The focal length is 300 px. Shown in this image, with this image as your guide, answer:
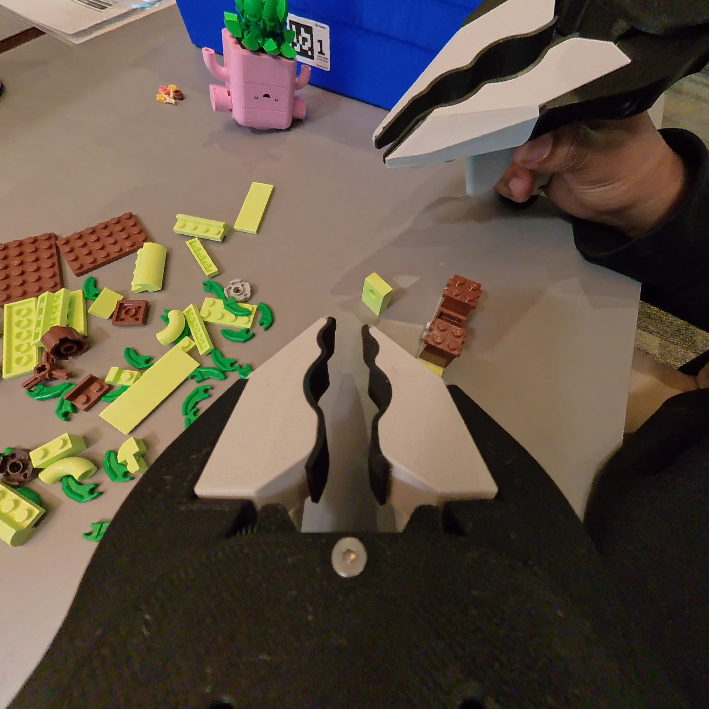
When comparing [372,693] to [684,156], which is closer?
[372,693]

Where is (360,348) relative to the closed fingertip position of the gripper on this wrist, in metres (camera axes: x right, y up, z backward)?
(0.003, -0.011, -0.029)

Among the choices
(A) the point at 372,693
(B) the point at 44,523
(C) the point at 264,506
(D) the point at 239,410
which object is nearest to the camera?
(A) the point at 372,693

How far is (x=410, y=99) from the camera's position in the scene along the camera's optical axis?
0.442ft

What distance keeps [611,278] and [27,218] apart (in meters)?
0.412

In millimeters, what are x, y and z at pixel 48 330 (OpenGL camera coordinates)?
(-167, 13, -163)

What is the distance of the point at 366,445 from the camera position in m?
0.159

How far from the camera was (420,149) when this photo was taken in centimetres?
13.5

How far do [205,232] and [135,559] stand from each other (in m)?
0.198

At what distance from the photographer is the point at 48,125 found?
9.39 inches

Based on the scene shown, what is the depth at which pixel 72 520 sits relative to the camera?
13.5 cm

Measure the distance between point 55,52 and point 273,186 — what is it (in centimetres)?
27.3

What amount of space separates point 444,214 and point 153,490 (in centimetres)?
24.6

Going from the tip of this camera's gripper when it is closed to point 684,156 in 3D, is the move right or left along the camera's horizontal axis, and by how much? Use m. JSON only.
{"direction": "right", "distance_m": 0.204}

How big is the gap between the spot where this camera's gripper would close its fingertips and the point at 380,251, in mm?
87

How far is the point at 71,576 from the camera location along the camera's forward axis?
127 mm

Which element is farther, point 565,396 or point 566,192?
point 566,192

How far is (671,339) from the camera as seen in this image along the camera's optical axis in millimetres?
1049

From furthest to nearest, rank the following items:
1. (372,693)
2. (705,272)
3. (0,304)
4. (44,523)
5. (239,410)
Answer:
(705,272)
(0,304)
(44,523)
(239,410)
(372,693)

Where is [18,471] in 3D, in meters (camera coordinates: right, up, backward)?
(-0.154, -0.054, -0.137)

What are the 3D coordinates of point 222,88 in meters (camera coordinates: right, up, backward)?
(-0.101, 0.202, -0.226)

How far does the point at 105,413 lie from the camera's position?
0.148 metres

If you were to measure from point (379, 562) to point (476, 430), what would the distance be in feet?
0.142

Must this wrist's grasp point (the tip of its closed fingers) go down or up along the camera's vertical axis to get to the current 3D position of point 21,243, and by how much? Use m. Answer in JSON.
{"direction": "up", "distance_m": 0.055}

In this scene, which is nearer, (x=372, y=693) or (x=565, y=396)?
(x=372, y=693)

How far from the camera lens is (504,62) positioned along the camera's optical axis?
5.57 inches

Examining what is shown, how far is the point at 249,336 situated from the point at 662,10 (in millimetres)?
231
